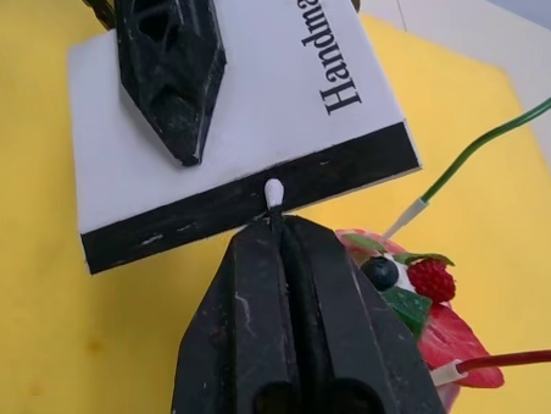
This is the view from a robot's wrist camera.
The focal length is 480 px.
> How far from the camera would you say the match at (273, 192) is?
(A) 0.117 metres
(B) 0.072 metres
(A)
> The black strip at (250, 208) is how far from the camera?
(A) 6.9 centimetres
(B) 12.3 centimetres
(B)
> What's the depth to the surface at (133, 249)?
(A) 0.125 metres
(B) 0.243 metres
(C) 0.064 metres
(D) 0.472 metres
(A)
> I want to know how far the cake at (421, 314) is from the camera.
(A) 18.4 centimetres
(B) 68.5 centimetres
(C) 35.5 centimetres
(A)
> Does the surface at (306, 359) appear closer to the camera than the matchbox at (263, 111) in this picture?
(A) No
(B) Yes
(B)
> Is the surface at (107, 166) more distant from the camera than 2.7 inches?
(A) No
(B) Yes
(B)
